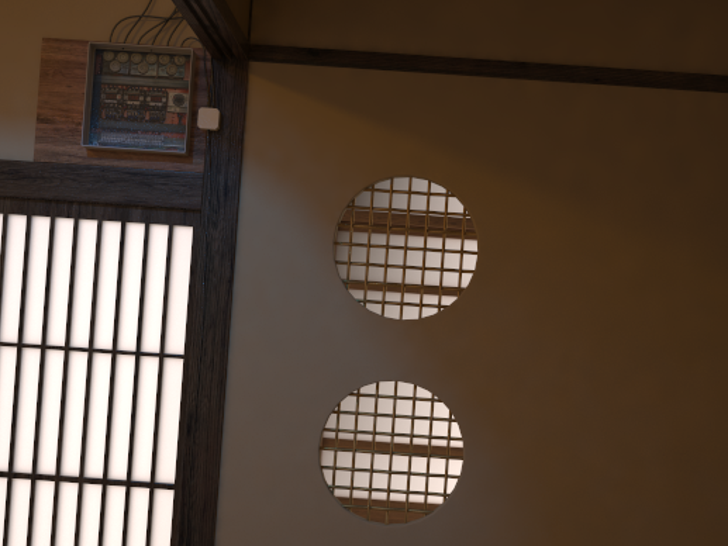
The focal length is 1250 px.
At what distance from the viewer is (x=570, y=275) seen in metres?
3.59

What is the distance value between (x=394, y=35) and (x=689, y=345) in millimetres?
1236

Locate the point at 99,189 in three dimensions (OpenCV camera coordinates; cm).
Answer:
(-77, -24, 367)

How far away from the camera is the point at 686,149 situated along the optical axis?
3601 millimetres

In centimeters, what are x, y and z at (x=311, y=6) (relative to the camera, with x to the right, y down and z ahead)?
(-15, -77, 368)

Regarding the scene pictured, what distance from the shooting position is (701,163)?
142 inches

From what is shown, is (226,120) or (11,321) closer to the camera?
(226,120)

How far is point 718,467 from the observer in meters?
3.53

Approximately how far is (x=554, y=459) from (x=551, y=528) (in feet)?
0.65

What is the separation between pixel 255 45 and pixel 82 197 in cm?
67

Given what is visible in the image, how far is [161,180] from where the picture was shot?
12.0ft

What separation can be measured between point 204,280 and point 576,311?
3.54 ft

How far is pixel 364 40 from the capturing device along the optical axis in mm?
3668

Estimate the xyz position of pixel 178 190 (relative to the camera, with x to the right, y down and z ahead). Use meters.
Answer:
(-0.54, -0.24, 3.66)

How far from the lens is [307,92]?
366 centimetres

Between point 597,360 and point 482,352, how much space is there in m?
0.33

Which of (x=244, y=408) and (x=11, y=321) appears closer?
(x=244, y=408)

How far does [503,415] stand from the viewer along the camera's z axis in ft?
11.7

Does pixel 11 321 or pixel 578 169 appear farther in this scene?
pixel 11 321

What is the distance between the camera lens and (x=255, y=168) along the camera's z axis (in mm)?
3658

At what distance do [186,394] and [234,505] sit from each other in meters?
0.35
